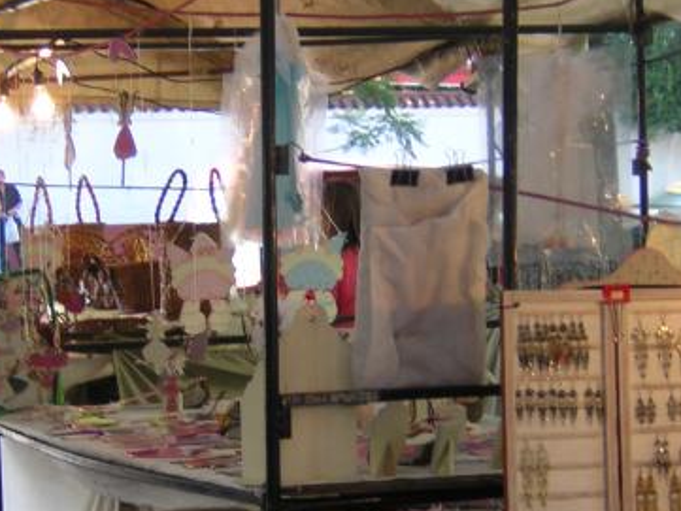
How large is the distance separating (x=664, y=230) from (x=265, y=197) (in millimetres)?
1599

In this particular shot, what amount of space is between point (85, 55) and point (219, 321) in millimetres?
2534

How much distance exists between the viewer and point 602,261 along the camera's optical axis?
5.00m

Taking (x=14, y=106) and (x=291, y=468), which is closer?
(x=291, y=468)

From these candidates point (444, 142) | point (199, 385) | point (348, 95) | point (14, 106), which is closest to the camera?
point (199, 385)

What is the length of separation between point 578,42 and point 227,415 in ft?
6.00

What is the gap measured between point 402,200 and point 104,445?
5.70 feet

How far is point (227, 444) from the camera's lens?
485cm

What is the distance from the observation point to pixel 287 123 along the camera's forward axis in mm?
4070

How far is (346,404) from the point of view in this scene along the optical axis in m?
3.59

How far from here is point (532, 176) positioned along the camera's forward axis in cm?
508

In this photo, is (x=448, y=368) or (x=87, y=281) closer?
(x=448, y=368)

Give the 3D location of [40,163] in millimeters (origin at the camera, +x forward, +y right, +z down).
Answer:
(8040, -1403, -432)

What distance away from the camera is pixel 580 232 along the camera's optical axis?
5007 millimetres

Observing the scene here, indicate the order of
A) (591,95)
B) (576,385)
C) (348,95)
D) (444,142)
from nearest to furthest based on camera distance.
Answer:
(576,385) < (591,95) < (348,95) < (444,142)

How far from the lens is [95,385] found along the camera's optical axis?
713 centimetres

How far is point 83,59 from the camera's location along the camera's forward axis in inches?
330

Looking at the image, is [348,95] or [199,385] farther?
[348,95]

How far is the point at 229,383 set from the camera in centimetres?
643

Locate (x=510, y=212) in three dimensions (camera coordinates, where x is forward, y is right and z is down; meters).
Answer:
(3.29, 0.33, -0.08)

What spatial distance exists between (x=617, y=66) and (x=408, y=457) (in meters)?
1.54

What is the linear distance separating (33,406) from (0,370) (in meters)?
0.21

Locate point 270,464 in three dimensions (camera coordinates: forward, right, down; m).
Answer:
(3.54, -0.14, 0.43)
